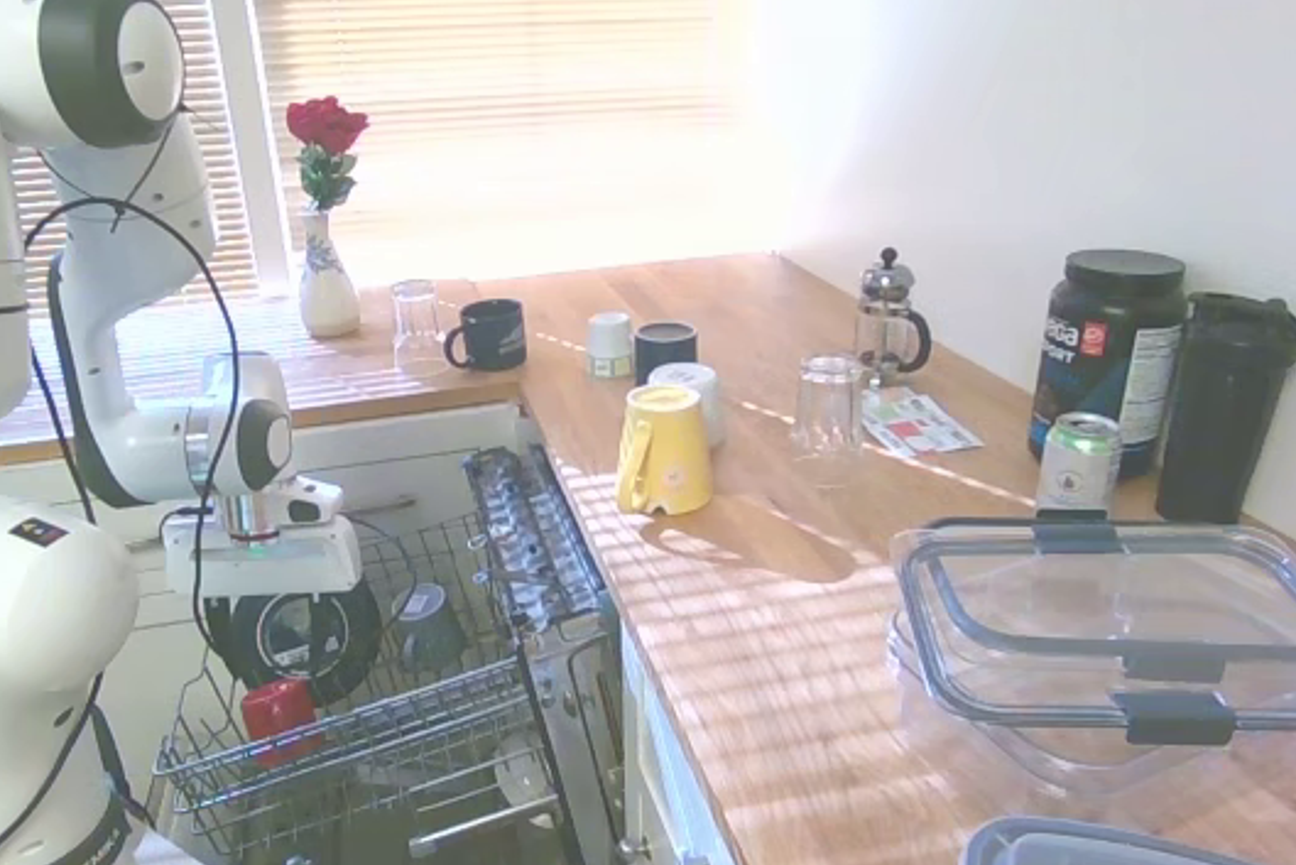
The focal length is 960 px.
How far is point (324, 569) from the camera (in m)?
1.01
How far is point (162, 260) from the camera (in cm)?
74.4
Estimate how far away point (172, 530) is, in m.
1.01
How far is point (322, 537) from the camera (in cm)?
100.1
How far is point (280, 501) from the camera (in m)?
0.98
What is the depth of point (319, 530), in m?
0.99
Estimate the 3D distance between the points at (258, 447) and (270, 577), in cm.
19.2
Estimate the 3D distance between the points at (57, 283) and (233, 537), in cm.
32.7
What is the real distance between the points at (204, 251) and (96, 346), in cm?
13.7
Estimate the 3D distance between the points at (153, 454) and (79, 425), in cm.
6.7
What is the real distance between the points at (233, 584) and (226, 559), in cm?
2.7
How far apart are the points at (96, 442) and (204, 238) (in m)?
0.23
